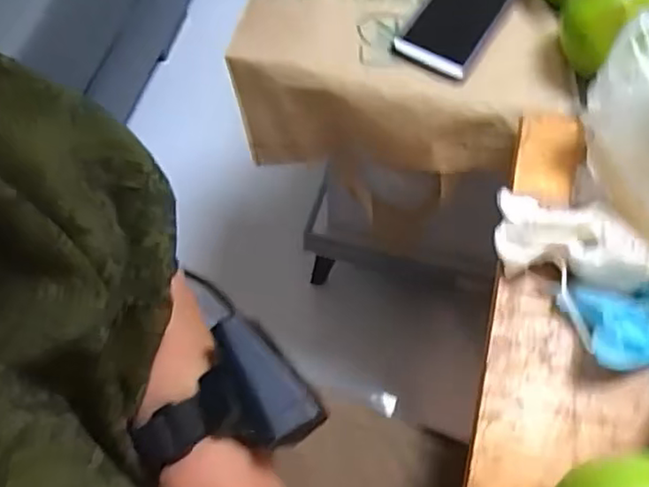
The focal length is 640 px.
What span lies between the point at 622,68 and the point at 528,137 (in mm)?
90

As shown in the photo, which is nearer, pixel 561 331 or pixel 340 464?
pixel 561 331

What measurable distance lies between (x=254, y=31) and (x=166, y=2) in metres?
0.709

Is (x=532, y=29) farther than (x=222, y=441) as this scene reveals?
Yes

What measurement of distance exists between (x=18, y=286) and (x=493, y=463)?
0.976ft

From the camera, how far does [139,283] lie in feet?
1.090

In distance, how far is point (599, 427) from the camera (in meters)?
0.409

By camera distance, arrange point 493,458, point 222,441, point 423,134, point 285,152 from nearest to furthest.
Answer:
point 222,441
point 493,458
point 423,134
point 285,152

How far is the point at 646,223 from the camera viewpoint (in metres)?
0.444

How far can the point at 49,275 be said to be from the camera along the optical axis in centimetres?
25.5

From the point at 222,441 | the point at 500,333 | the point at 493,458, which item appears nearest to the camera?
the point at 222,441

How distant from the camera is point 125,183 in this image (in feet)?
1.133

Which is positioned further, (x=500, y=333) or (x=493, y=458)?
(x=500, y=333)

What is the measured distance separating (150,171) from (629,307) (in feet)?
1.063

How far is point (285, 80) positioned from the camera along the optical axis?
59.7cm

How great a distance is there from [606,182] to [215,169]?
102.4 cm

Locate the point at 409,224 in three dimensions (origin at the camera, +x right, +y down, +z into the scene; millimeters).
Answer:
(116, -26, 873)

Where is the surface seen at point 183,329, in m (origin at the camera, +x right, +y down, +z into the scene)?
(-0.075, 0.046, 0.343)

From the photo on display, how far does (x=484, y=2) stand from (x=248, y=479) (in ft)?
1.644

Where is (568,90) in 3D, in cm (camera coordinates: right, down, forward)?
(21.7, -13.6, 56.7)

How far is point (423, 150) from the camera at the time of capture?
0.584 meters

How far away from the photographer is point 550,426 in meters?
0.412

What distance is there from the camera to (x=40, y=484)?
23.1cm
